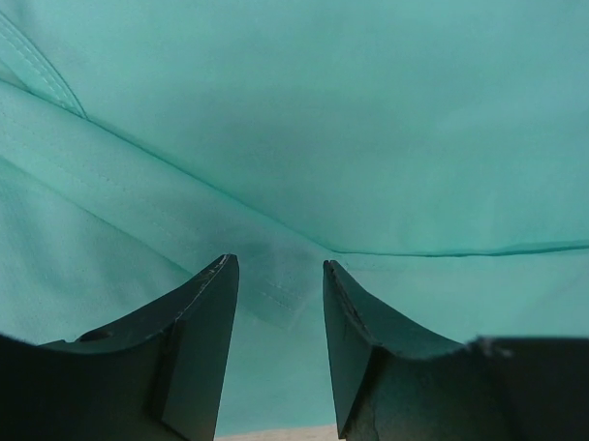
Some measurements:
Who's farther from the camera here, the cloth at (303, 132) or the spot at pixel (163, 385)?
Between the cloth at (303, 132) and the spot at pixel (163, 385), the greater distance from the camera belongs to the cloth at (303, 132).
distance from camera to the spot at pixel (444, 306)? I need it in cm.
Relative to the camera, the spot at pixel (444, 306) sits at a depth of 22.9 centimeters.
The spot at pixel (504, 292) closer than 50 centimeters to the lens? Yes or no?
yes
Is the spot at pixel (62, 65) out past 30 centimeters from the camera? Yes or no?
no
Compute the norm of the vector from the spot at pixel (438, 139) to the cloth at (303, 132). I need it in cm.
Between the spot at pixel (438, 139) and the cloth at (303, 132), the distance is 7.4 centimeters.
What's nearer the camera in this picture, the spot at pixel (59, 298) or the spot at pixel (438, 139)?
Depth-wise, of the spot at pixel (59, 298) and the spot at pixel (438, 139), the nearer is the spot at pixel (59, 298).
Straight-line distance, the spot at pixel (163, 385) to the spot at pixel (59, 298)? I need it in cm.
Straight-line distance, the spot at pixel (163, 385) to the spot at pixel (59, 298): 13.0 centimeters.
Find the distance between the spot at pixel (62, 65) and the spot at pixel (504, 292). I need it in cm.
The spot at pixel (62, 65) and the spot at pixel (504, 292) are 26.4 centimeters apart.
